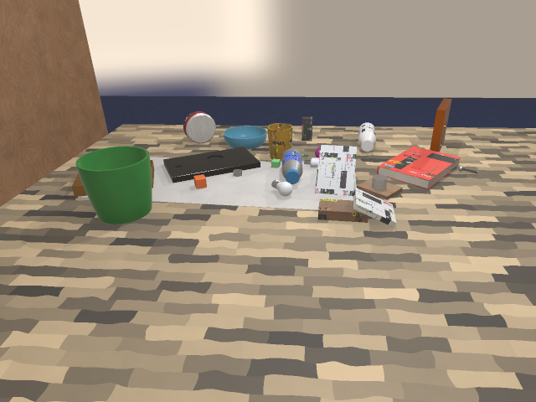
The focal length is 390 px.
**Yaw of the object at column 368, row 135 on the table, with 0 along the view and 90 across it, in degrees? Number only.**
13

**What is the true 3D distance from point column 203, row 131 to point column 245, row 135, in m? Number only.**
0.124

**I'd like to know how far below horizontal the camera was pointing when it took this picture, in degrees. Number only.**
27

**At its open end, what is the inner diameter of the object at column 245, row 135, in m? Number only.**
0.115

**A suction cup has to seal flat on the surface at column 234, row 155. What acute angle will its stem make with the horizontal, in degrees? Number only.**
90

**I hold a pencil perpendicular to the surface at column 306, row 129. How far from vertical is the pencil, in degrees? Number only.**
89

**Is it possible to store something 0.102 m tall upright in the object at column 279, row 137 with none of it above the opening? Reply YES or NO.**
NO

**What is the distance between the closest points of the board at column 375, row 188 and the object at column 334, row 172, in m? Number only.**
0.006

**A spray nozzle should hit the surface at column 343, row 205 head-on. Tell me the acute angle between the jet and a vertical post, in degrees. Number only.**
0

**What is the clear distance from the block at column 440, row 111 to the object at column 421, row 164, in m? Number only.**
0.009

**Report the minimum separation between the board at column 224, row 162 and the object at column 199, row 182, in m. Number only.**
0.032

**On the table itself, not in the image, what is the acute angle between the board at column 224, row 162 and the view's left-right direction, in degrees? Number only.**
22

